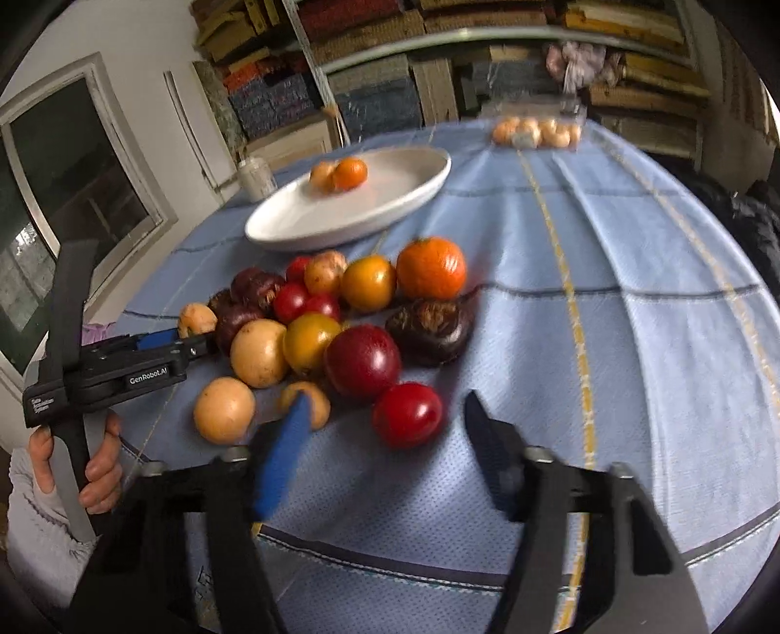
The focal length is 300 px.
How wide is the red tomato, for grasping purposes in cm? Just the number. 3.3
Guess how far the red tomato is from the lens. Give it in cm. Just the number. 12.3
